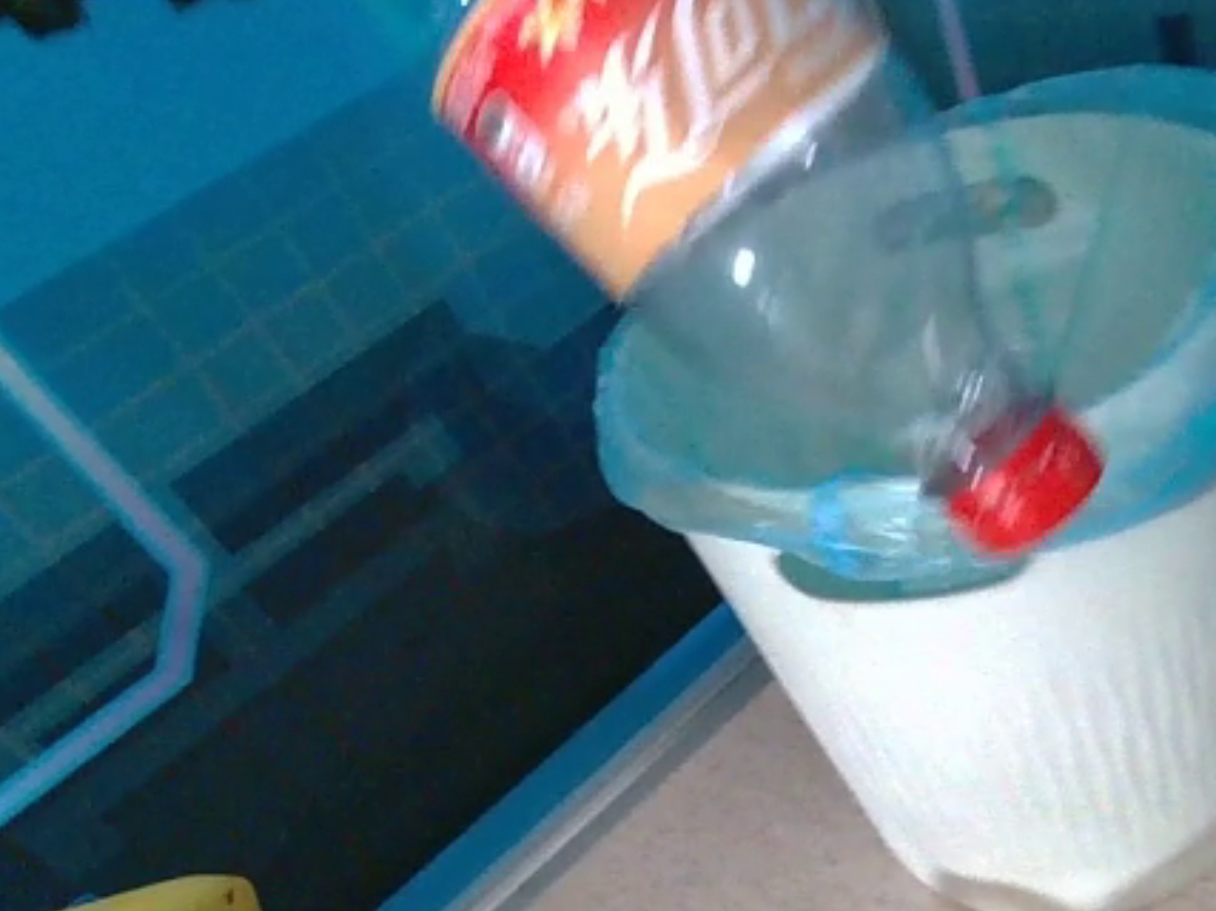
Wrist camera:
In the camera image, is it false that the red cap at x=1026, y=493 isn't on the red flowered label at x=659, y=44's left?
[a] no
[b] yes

[a]

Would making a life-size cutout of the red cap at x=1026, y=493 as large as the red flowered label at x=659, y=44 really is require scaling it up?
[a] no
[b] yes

[b]

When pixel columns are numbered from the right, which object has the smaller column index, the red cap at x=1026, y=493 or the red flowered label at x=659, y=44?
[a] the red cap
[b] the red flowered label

[a]

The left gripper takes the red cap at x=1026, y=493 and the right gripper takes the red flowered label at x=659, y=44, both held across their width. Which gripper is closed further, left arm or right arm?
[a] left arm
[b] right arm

[a]

